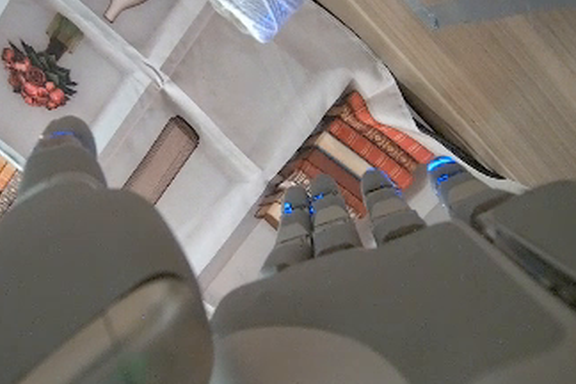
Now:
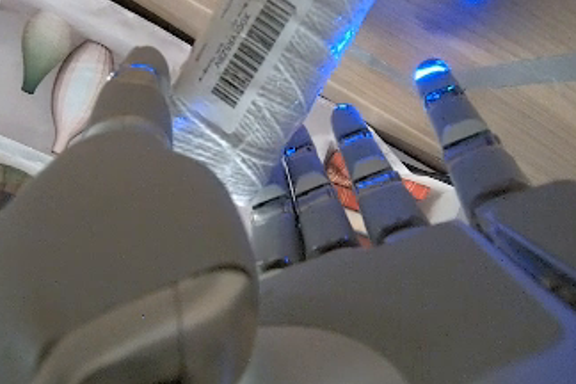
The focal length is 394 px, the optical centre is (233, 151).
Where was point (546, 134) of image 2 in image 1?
[528, 84]
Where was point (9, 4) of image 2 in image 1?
out of view
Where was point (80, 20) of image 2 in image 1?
out of view
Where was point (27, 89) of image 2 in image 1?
out of view
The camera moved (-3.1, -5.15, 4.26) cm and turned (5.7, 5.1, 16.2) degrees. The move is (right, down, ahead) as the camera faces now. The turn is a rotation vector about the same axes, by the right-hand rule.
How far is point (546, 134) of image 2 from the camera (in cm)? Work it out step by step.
Match in image 1: (528, 84)
Lens distortion: small, but non-square pixels can throw off triangulation
Depth by eye ~ 22.7 cm
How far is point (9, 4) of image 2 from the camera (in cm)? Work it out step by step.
Match in image 1: out of view, so can't triangulate
Depth by eye ~ 41.2 cm
